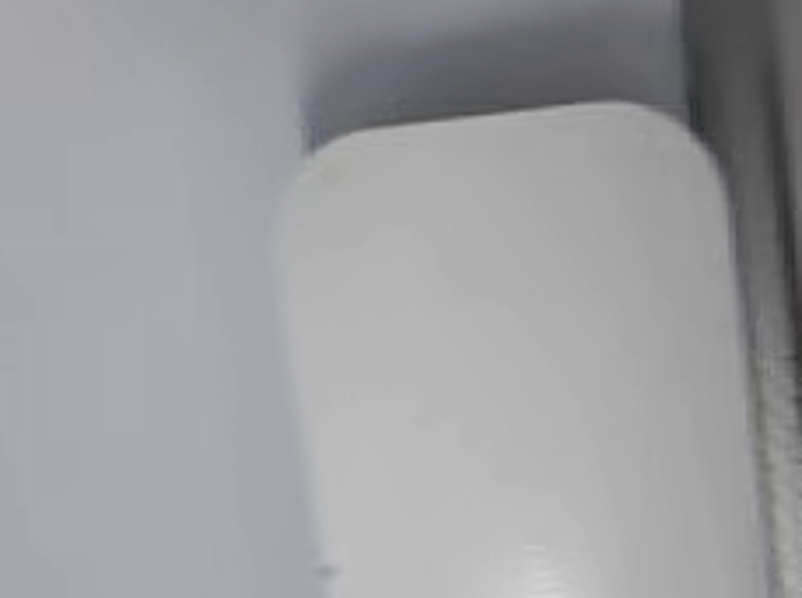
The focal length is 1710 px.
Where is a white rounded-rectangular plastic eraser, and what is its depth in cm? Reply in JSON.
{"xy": [513, 299], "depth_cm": 24.5}
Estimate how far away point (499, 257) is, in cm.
24.4
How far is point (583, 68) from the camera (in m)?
0.248
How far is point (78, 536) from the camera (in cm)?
27.7
